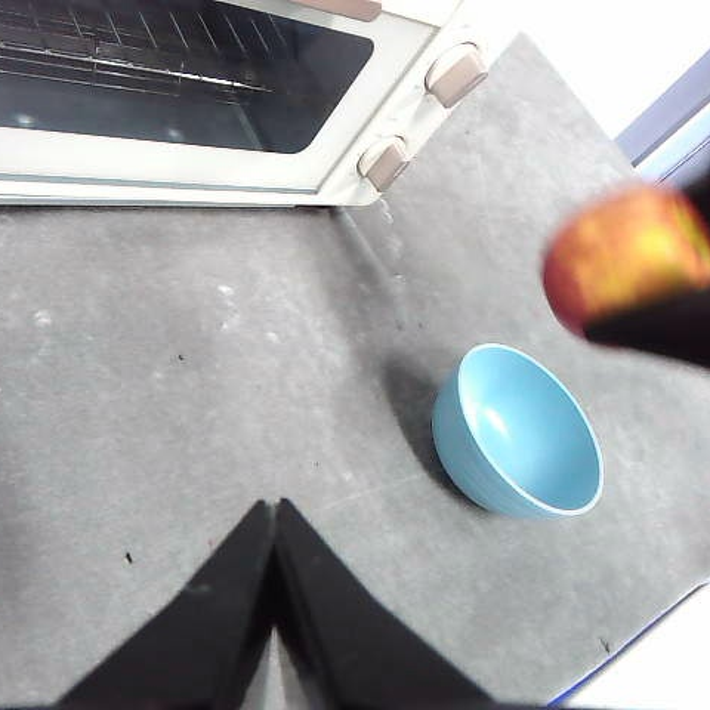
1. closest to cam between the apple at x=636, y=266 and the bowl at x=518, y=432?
apple
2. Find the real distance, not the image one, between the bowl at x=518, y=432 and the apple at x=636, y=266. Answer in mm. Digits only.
303
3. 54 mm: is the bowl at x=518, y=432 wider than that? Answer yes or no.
yes
